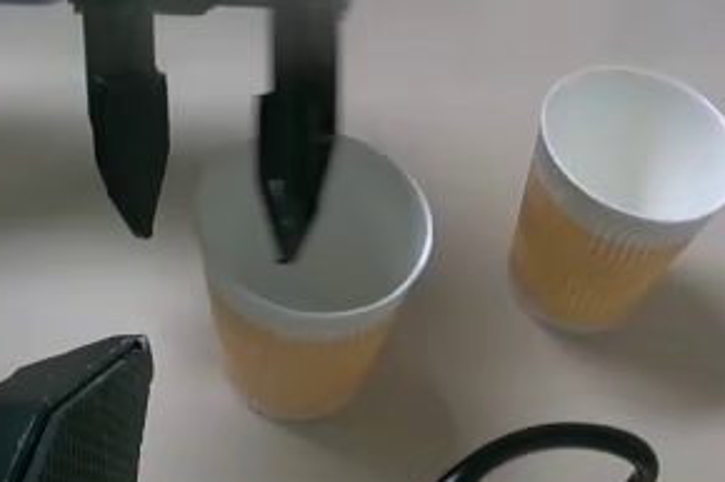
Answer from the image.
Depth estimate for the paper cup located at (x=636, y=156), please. Its depth is about 14.9 in.
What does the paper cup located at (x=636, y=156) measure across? Around 2.4 in across.
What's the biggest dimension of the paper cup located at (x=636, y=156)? That's around 3.8 in.
